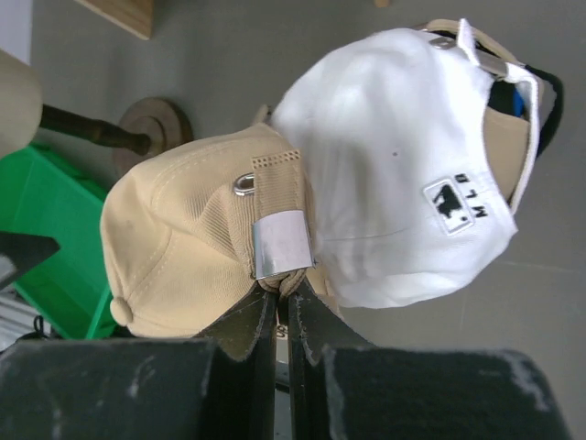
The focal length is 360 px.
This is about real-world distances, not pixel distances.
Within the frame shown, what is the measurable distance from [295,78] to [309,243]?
0.42 meters

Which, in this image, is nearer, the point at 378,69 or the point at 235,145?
the point at 235,145

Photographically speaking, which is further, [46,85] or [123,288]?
[46,85]

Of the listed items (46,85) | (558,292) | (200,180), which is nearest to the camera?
(200,180)

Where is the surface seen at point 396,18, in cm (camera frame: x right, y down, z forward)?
(12.6, -24.9, 43.3)

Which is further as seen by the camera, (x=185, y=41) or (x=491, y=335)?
(x=185, y=41)

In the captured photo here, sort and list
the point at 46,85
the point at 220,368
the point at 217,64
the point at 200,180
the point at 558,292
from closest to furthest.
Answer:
the point at 220,368
the point at 200,180
the point at 558,292
the point at 217,64
the point at 46,85

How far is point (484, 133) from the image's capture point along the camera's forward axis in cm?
20.7

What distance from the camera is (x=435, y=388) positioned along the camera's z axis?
0.03 metres

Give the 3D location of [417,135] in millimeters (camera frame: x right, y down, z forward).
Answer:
(71, -50, 204)

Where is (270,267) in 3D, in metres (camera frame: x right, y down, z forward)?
(-0.007, 0.014, 0.114)

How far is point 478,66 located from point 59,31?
78.0 cm

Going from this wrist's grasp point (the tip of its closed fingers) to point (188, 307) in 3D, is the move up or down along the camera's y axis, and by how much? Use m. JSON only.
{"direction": "down", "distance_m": 0.021}

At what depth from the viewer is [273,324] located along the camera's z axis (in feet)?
0.28

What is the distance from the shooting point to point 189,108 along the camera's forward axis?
0.56m

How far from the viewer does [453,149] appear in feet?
0.66

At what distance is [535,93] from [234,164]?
0.605 ft

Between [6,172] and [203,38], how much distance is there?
0.47 metres

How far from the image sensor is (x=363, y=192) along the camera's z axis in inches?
8.39

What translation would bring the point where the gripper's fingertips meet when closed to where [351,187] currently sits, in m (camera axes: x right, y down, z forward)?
(0.038, -0.041, 0.066)

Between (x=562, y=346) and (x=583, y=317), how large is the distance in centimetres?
3.7

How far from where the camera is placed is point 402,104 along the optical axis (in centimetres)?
20.4

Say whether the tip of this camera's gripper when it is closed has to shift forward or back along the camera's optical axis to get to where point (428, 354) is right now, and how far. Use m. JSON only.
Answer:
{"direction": "back", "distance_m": 0.116}

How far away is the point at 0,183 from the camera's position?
686 millimetres

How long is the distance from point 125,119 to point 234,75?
0.21 metres

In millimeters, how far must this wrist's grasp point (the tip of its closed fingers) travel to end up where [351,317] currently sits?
340

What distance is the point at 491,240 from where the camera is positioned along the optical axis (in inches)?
8.09
